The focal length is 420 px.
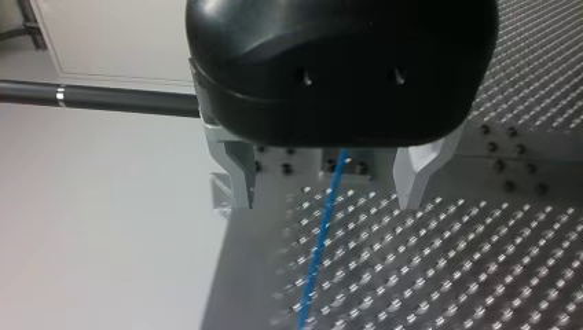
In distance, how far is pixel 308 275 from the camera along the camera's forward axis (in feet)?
1.034

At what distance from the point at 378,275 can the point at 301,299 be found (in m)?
0.063

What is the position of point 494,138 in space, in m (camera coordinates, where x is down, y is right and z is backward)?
(-0.043, 0.215, -0.456)

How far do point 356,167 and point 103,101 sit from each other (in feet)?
1.128

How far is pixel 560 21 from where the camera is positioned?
2.337 ft

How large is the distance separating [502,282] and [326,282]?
13.5 centimetres

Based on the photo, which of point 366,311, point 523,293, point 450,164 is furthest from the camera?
point 450,164

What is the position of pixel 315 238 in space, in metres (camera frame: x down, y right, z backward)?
(0.050, 0.016, -0.342)

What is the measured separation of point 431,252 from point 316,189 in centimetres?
11.3

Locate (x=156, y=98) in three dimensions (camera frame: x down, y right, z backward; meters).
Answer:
(-0.102, -0.180, -0.537)

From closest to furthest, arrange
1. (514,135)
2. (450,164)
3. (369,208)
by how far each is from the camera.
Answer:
(369,208)
(450,164)
(514,135)

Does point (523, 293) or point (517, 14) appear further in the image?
point (517, 14)

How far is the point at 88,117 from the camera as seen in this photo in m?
1.414

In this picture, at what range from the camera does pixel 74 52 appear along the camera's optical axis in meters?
1.732

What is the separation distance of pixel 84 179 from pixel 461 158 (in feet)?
3.501

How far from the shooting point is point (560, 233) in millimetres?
359

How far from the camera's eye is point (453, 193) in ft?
1.278

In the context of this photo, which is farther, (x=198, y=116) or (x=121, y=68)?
(x=121, y=68)

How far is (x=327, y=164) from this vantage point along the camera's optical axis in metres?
0.404

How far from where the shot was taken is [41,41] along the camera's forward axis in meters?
1.952

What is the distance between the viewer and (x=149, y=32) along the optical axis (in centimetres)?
163.4

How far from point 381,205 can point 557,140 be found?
23.4 cm

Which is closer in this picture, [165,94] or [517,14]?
[165,94]
